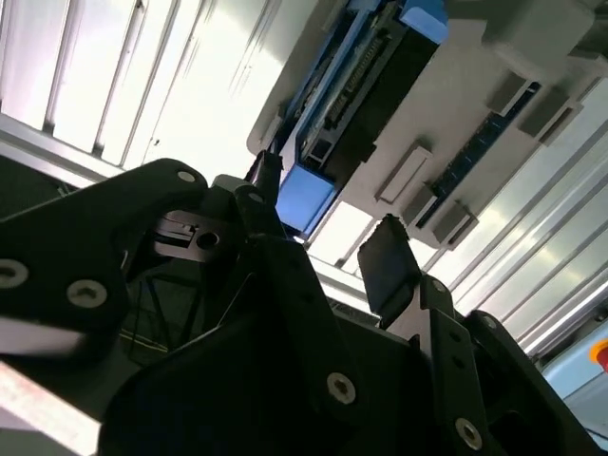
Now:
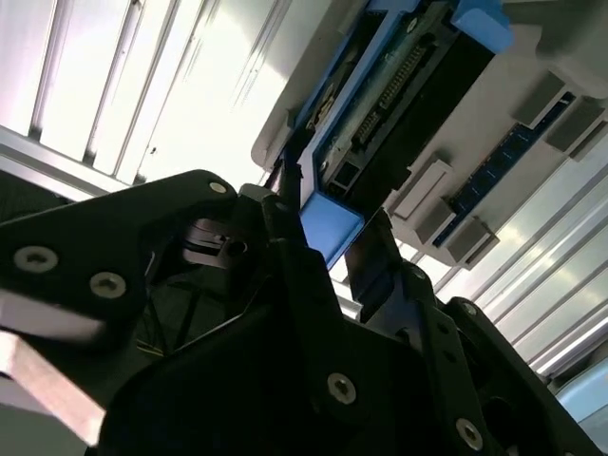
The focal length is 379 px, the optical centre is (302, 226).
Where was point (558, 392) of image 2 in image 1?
[542, 371]
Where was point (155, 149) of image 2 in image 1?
[158, 141]
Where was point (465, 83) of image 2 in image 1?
[416, 68]
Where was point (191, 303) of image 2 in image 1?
[195, 300]
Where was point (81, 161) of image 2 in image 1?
[90, 153]
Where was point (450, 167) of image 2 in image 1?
[431, 153]
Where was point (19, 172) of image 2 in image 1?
[33, 163]
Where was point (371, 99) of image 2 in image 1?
[342, 85]
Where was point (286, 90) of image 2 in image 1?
[277, 84]
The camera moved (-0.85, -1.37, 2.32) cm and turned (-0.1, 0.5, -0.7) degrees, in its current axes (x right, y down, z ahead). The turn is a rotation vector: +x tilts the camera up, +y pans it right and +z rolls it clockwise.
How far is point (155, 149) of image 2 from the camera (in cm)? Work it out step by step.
Same point in image 1: (158, 141)
Lens distortion: small
With the camera's turn undone = (158, 141) rotated by (0.1, -0.5, 0.7) degrees = (155, 138)
Disparity in y = 138 − 149 = -11 px
Pixels from centre = 138 − 226 = -88 px
Depth = (focal length × move down − pixels from centre × move ahead) ÷ disparity = (379 × (-1.37) − (-88) × 2.32) ÷ (-11) = (-519.23 − (-204.16)) ÷ (-11) = -315.07 ÷ (-11) = 28.6 cm
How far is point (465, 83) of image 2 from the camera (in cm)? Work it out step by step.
Same point in image 1: (416, 68)
Lens distortion: small
With the camera's turn undone = (416, 68) rotated by (0.1, -0.5, 0.7) degrees = (414, 69)
Disparity in x = 414 − 465 = -51 px
Pixels from centre = 414 − 302 = 112 px
Depth = (focal length × move right − pixels from centre × move ahead) ÷ disparity = (379 × (-0.85) − 112 × 2.32) ÷ (-51) = (-322.15 − 259.84) ÷ (-51) = -581.99 ÷ (-51) = 11.4 cm
